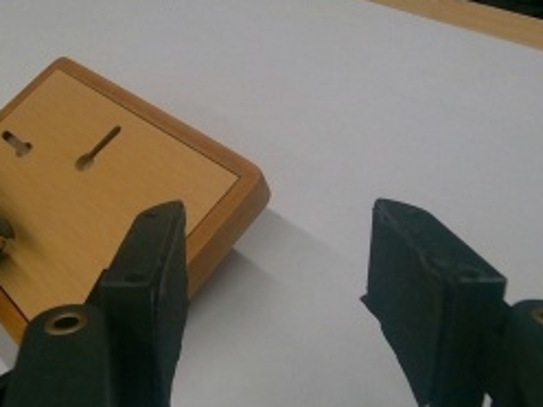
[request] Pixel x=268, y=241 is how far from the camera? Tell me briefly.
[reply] I'd estimate 25 centimetres.
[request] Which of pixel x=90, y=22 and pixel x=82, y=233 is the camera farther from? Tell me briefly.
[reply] Pixel x=90, y=22 is the more distant one.
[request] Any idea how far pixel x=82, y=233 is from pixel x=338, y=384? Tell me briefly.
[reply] Best guess: 13 centimetres.
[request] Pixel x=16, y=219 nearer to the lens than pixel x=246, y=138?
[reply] yes
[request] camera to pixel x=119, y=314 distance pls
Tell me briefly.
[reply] Approximately 7 centimetres.
